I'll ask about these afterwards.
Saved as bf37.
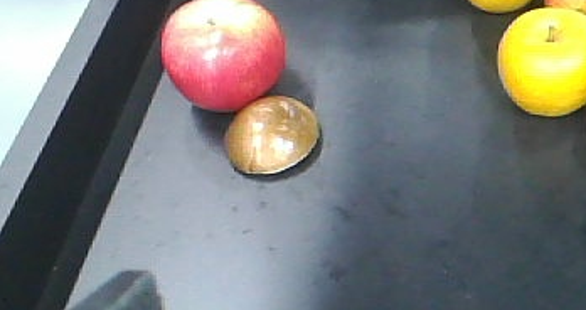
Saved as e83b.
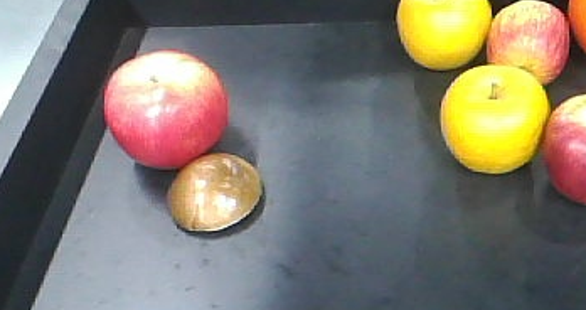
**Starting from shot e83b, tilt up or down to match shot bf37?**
Down.

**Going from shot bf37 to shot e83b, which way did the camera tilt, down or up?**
Up.

